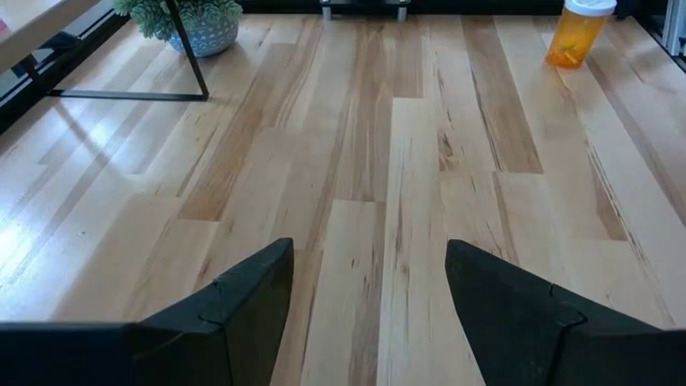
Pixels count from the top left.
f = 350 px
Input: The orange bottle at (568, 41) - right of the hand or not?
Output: yes
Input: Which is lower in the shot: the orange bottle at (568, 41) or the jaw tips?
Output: the jaw tips
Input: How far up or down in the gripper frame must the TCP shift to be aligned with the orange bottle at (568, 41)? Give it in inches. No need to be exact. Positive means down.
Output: -3
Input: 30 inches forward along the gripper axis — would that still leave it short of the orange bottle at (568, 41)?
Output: no
